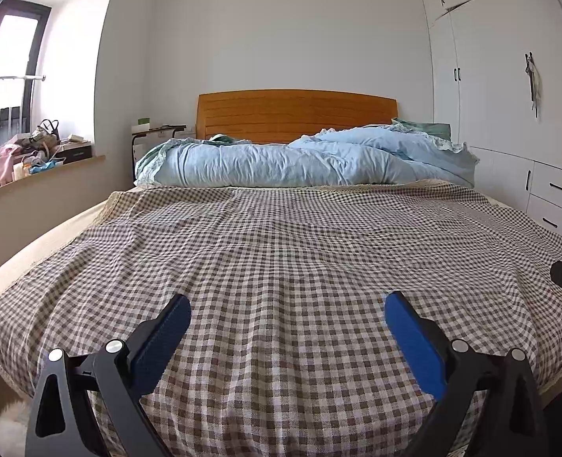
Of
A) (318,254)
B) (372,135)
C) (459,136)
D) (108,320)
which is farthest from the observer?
(459,136)

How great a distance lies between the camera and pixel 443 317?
0.226 m

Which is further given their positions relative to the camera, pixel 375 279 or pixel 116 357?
pixel 375 279

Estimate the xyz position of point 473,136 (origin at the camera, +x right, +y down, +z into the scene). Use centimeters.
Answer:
(149.2, -71.8, 134.9)

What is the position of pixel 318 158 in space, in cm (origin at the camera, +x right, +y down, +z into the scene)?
(13.6, -25.2, 85.3)

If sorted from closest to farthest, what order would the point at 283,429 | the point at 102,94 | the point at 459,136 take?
the point at 283,429
the point at 102,94
the point at 459,136

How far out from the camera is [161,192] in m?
0.645

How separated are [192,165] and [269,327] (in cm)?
81.5

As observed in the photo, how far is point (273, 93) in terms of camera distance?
1.808m

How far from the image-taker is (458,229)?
1.722 ft

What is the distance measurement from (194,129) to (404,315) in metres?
2.227

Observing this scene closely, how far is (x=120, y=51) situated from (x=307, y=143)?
177.9cm

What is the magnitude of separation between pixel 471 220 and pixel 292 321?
0.669 meters

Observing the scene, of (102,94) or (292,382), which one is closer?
(292,382)

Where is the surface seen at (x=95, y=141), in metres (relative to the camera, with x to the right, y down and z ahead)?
(-1.322, -0.614, 1.269)

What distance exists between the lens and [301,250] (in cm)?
39.1

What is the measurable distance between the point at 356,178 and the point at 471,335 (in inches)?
27.04

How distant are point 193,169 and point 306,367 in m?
0.853

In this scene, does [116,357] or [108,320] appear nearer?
[116,357]

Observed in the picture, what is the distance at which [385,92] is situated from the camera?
182.3 centimetres

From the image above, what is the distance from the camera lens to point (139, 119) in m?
1.586

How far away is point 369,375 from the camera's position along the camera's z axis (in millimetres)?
174

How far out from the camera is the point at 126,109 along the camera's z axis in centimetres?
153.6
